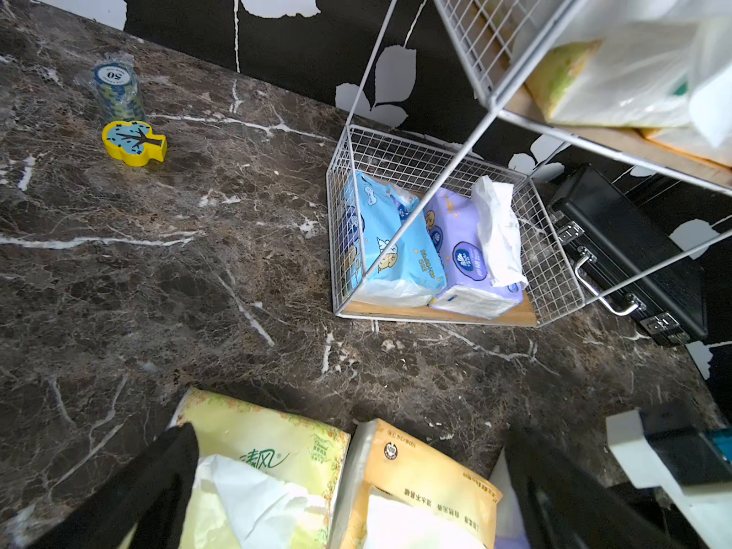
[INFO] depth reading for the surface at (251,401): 10 in
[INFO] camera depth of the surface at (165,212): 12 in
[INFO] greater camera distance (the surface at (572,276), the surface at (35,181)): the surface at (572,276)
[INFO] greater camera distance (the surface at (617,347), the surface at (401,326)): the surface at (617,347)
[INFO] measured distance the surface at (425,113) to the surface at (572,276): 14 in
